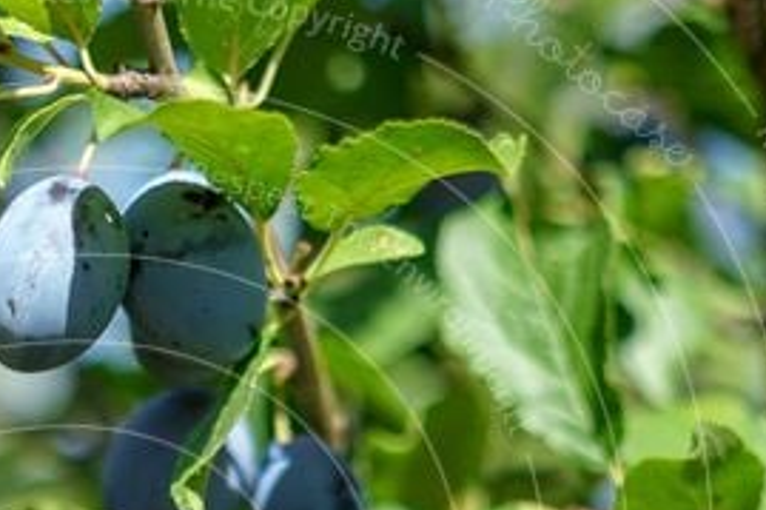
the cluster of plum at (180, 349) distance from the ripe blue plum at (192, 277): 14 millimetres
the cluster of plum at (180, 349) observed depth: 702 millimetres
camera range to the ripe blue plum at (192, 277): 697 millimetres
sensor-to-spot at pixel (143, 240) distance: 702 millimetres
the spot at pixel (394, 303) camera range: 933 millimetres
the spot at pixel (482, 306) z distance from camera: 837 millimetres
